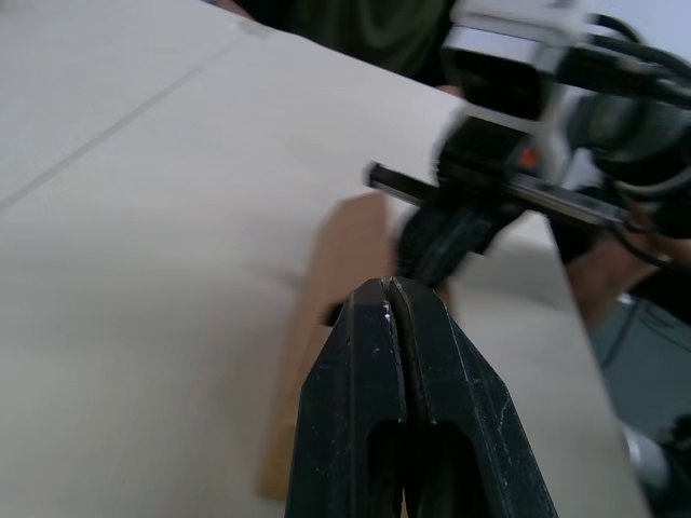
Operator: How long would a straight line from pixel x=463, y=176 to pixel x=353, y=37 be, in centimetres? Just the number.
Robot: 80.8
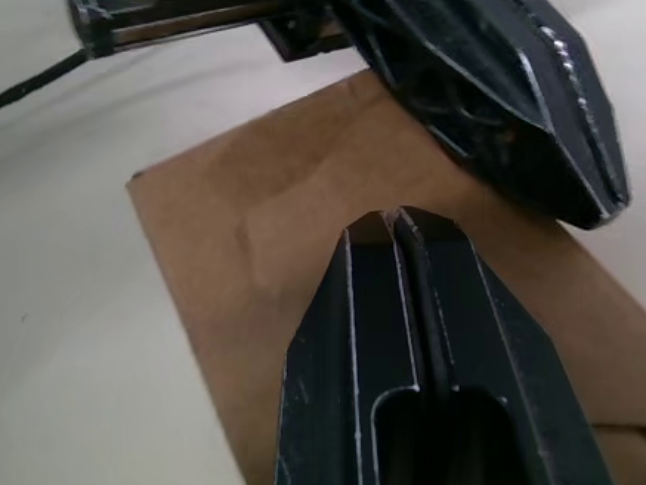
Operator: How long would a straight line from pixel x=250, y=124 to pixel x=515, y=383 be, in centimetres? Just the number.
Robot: 8.8
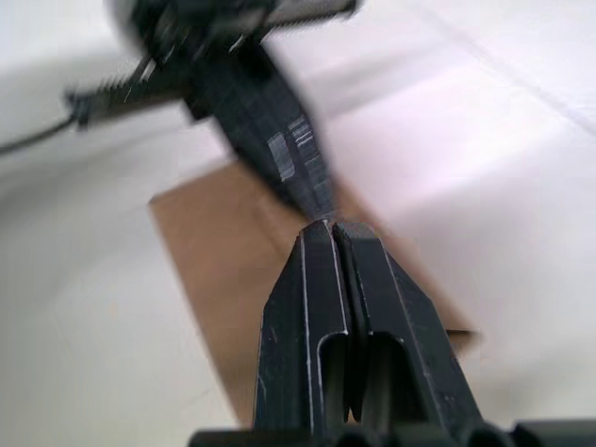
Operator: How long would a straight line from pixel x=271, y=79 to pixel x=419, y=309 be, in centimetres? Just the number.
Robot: 10.6
